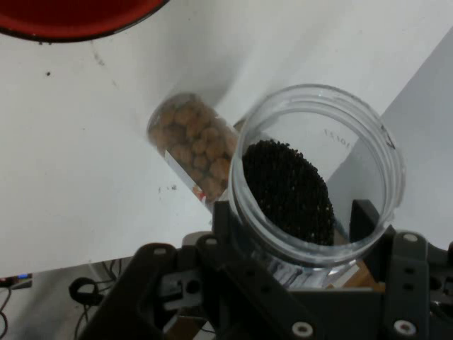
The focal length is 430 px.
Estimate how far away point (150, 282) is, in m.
0.120
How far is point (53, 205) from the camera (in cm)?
36.7
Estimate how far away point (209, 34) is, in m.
0.352
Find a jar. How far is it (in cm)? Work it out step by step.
Location: (195, 141)
Opposite edges: (173, 169), (223, 120)
Apparent size = √((223 - 173)² + (169 - 120)²) = 70 px
Actual size ≈ 6.0 cm
Distance from the camera = focal length × actual size / apparent size = 430 × 6.0 / 70 = 36.9 cm
